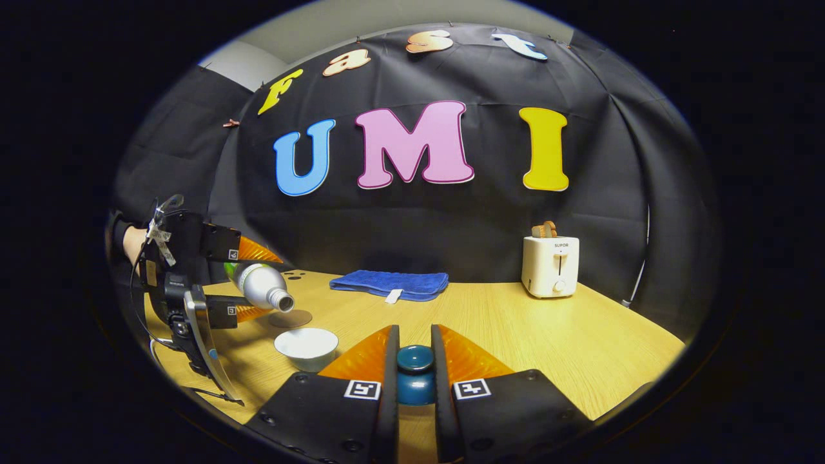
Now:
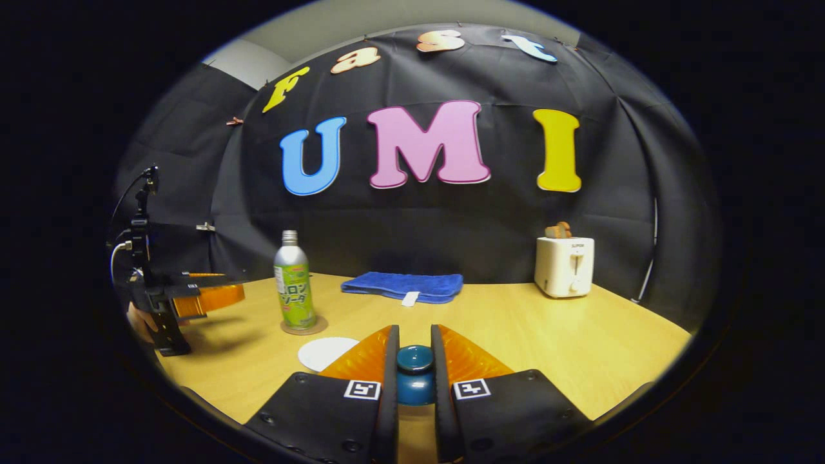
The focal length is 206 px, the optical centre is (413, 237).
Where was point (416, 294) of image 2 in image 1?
[399, 291]
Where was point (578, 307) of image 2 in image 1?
[563, 307]
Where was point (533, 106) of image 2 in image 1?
[519, 104]
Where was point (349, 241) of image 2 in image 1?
[339, 240]
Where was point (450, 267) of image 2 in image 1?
[436, 265]
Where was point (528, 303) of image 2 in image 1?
[512, 302]
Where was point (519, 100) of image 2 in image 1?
[505, 99]
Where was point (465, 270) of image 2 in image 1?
[450, 269]
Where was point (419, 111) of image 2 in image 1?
[405, 113]
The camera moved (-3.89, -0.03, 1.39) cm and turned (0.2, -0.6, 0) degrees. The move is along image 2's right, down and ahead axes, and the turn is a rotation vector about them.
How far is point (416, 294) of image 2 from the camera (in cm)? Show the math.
Same point in image 1: (399, 291)
Lens distortion: too large to triangulate
Estimated depth: about 52.8 cm
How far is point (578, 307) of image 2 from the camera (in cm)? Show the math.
Same point in image 1: (563, 307)
Lens distortion: too large to triangulate
Estimated depth: about 32.8 cm
